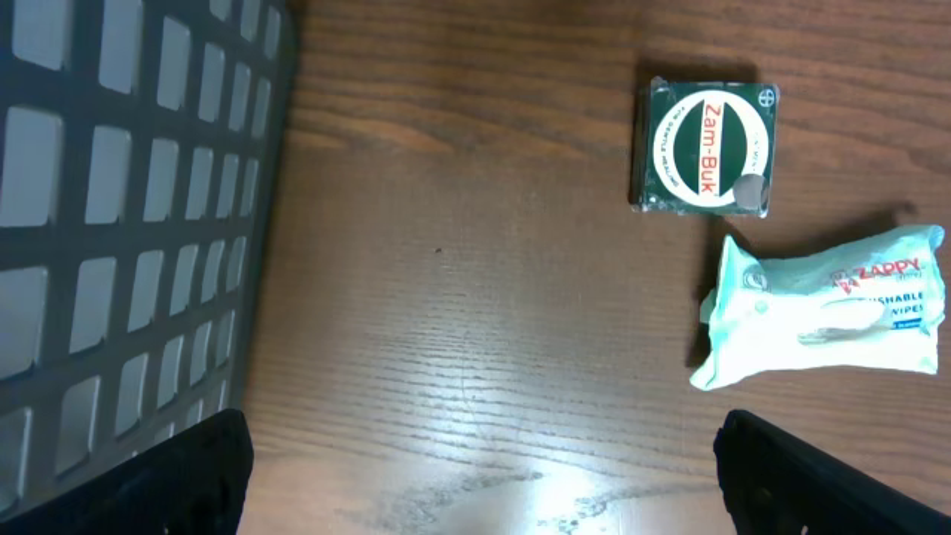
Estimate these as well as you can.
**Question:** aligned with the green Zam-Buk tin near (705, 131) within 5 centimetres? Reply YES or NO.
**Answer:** NO

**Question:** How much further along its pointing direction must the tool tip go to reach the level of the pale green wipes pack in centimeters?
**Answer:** 12.4 centimetres

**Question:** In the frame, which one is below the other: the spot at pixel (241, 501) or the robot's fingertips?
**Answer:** the spot at pixel (241, 501)

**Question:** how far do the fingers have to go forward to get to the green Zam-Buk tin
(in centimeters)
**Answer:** 16.8 centimetres

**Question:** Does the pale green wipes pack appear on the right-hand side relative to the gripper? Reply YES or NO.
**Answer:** YES

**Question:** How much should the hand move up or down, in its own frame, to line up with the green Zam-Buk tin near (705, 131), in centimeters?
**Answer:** 3.0 centimetres up

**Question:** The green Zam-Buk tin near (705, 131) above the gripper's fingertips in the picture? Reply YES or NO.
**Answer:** YES

